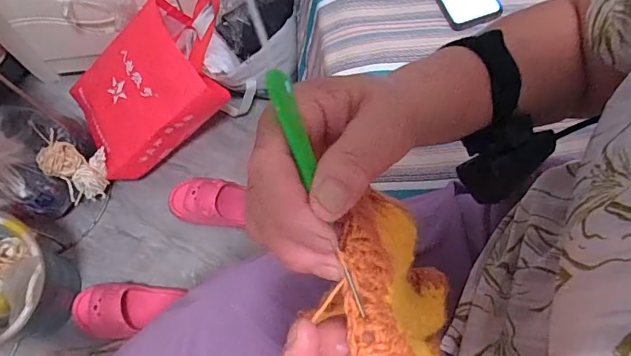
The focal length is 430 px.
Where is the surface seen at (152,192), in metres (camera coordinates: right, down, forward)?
(-0.413, 0.037, 1.097)

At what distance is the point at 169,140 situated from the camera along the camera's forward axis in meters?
0.976

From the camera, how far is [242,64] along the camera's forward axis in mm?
954

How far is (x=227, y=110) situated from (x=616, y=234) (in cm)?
102.4

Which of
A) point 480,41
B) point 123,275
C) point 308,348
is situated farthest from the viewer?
point 123,275

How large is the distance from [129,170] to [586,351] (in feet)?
3.248

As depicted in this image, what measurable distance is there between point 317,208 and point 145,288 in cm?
89.9

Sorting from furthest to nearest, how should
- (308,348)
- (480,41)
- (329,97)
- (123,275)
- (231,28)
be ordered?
(123,275) > (231,28) > (480,41) > (329,97) > (308,348)

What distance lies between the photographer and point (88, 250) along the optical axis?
1030 mm

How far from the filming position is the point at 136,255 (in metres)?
1.021

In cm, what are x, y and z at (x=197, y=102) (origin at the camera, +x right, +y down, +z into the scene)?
(-24.8, -15.9, 91.0)

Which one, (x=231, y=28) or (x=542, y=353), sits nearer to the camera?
(x=542, y=353)

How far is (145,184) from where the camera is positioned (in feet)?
3.608

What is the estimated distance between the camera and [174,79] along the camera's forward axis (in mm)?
903

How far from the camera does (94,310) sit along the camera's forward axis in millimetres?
904

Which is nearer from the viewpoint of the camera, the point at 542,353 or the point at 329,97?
the point at 329,97

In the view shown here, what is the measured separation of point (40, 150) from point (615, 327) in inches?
43.68

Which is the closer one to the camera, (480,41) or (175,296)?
(480,41)

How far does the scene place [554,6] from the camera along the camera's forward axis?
339mm

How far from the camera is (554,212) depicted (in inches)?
14.32

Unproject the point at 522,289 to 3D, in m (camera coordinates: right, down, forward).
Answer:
(0.165, 0.089, 0.347)

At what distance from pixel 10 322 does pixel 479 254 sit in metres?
0.807

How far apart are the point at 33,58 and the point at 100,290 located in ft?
2.148
